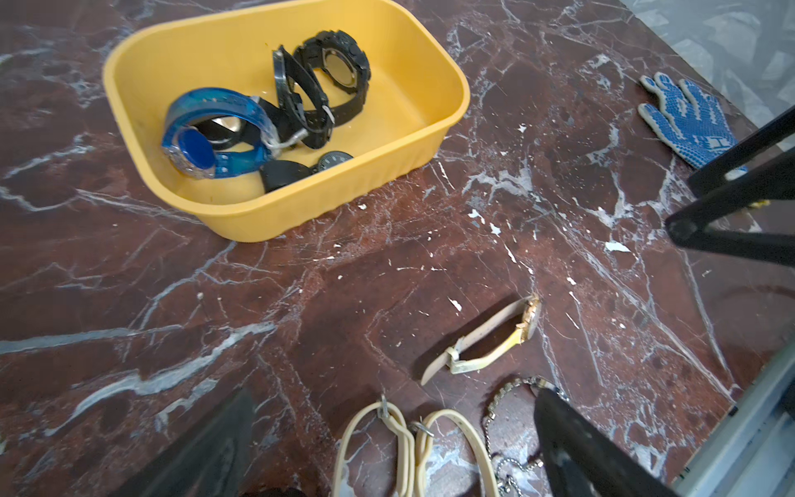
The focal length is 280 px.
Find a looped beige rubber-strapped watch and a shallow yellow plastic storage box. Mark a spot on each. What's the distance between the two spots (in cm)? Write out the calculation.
Looped beige rubber-strapped watch: at (526, 306), depth ≈ 22.1 cm
Shallow yellow plastic storage box: at (211, 50), depth ≈ 22.5 cm
Difference across the image ≈ 31.9 cm
Depth difference = 22.5 − 22.1 = 0.4 cm
Total distance = √(difference across the image² + depth difference²) = √(31.9² + 0.4²) = 31.9 cm
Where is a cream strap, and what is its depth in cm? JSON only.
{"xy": [423, 446], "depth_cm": 17.3}
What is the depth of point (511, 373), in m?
0.217
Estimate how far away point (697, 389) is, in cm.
23.9
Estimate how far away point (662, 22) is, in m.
0.522
